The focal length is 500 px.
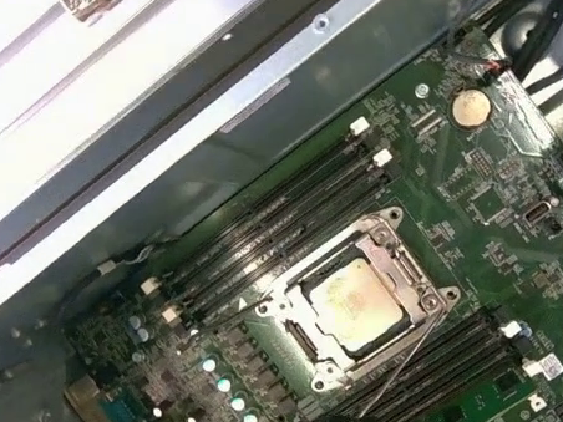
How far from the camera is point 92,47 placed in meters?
0.329

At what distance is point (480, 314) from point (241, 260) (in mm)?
140

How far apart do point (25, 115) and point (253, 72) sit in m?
0.257

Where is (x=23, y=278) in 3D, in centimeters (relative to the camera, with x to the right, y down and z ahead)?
(-7.6, 2.0, 15.1)

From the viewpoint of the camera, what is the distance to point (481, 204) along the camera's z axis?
26.7 centimetres

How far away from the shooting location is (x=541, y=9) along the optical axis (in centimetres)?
27.1

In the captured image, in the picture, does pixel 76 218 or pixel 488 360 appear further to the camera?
pixel 488 360

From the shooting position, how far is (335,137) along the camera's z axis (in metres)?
0.279

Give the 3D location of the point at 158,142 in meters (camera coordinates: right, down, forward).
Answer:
(-0.034, -0.019, 0.142)

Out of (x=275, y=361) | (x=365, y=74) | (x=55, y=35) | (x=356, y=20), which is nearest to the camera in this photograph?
(x=356, y=20)

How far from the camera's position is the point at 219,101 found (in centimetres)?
13.8

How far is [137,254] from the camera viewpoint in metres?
0.276

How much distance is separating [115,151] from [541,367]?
0.246 m

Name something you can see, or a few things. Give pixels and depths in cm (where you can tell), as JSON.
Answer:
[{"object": "thin wire locking lever", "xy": [399, 370]}, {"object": "cpu cover", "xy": [409, 276], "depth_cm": 26.9}]

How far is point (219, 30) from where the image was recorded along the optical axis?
12.30 inches

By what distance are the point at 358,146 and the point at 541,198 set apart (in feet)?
0.344

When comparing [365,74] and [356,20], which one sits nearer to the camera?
[356,20]

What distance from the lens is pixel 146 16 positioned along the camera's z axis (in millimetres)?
322
